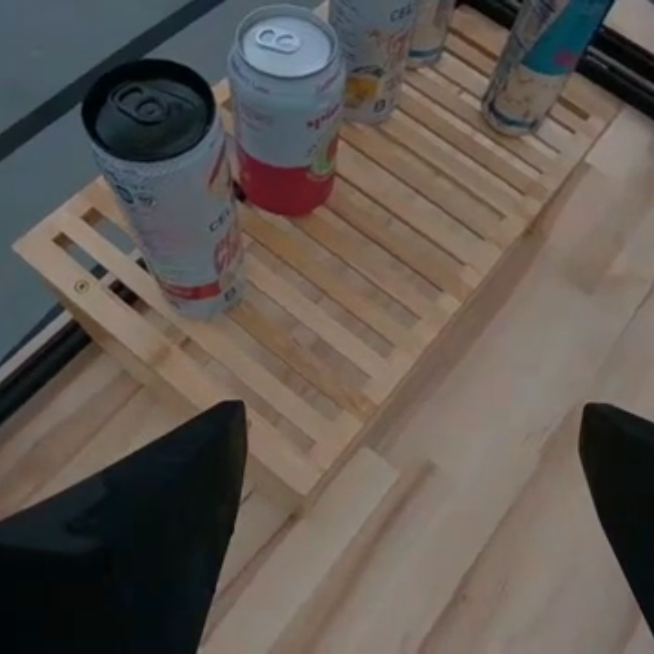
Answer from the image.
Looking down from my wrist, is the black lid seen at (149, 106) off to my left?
Yep.
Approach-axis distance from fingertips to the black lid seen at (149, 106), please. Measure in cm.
16.8 cm.
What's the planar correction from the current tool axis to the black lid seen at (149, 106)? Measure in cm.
Left: 10.3 cm; up: 6.1 cm.
